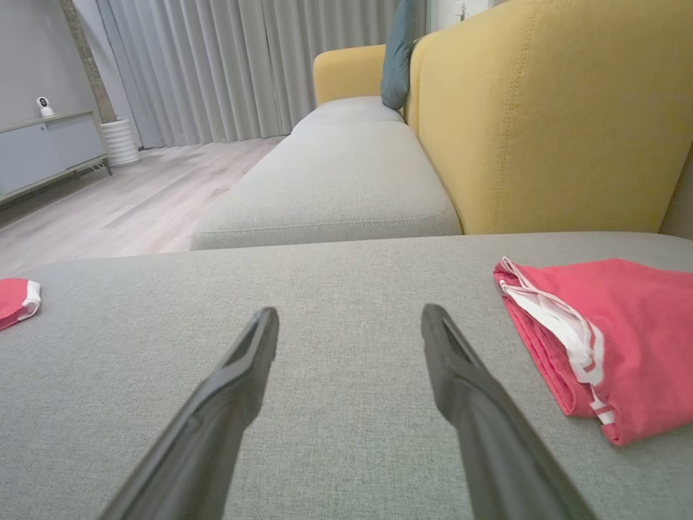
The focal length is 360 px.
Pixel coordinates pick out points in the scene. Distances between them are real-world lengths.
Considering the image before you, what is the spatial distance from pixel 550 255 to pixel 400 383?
0.28m

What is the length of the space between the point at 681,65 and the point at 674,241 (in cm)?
24.1

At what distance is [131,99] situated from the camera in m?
3.77

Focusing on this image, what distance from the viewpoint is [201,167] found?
284.8cm

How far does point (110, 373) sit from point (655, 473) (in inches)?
16.34

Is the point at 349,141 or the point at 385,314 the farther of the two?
the point at 349,141

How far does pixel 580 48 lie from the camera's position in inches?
19.20

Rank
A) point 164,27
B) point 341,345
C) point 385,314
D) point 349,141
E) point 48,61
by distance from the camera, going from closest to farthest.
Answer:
1. point 341,345
2. point 385,314
3. point 349,141
4. point 48,61
5. point 164,27

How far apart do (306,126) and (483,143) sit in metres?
1.30

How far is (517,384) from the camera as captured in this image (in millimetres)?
257

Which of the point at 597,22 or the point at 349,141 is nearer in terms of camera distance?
the point at 597,22

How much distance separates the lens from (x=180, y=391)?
283 millimetres

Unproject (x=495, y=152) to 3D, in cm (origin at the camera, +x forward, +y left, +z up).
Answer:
(58.5, -23.9, 17.3)

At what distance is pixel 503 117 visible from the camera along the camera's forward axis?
0.56 meters

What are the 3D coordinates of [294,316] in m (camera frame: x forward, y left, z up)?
(0.349, 0.052, -0.056)

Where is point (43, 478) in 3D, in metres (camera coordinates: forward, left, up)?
(0.231, 0.216, -0.155)

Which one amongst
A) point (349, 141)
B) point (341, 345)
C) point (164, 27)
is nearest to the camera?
point (341, 345)

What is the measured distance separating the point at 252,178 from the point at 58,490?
0.82m

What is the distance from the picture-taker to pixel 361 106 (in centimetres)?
217.4

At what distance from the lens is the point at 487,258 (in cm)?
42.4

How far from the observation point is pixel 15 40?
253.0 centimetres

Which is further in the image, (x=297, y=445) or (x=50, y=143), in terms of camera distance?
(x=50, y=143)

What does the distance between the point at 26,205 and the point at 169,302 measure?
2.83m
